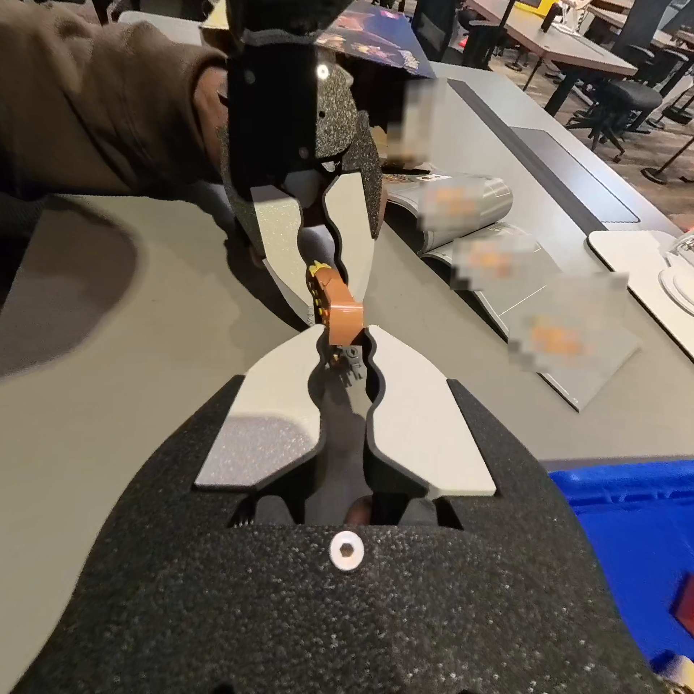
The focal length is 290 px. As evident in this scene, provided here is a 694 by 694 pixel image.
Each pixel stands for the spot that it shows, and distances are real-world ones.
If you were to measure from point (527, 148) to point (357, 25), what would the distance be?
31.5cm

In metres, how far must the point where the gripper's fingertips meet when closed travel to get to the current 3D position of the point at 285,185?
0.111

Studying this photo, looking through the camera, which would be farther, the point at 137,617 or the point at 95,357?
the point at 95,357

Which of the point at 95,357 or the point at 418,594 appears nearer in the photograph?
the point at 418,594

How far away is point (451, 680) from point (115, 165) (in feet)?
1.135

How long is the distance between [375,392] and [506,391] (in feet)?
0.558

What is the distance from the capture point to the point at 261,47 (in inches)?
5.89

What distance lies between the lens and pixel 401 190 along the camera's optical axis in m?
0.307

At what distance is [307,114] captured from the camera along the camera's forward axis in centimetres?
16.5

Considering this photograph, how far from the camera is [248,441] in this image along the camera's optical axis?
73 millimetres

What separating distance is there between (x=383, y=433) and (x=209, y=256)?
0.231m

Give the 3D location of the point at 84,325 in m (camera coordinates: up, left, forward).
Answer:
(0.015, 0.175, 0.194)

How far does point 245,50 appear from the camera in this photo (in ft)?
0.485

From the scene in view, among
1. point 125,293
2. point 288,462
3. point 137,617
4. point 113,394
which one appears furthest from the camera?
point 125,293

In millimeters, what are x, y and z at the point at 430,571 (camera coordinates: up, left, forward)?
(-37, -14, 48)

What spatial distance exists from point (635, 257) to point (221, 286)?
0.471 meters

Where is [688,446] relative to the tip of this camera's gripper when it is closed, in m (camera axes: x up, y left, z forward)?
(-0.087, -0.270, 0.085)

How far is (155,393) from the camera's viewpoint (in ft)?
0.590

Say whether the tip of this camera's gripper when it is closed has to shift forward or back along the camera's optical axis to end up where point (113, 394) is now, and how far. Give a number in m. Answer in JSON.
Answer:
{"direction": "forward", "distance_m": 0.030}

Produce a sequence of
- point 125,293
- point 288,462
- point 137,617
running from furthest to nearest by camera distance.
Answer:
point 125,293 → point 288,462 → point 137,617

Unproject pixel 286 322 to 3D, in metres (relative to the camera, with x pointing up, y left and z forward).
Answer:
(0.018, 0.046, 0.223)

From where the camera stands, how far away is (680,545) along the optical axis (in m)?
0.185

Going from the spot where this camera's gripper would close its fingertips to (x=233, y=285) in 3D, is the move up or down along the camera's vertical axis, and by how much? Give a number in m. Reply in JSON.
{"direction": "up", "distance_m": 0.041}

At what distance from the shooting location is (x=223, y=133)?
16.1 centimetres

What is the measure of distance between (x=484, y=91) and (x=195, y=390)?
2.538ft

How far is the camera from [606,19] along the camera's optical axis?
10.104ft

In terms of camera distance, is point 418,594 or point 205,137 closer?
point 418,594
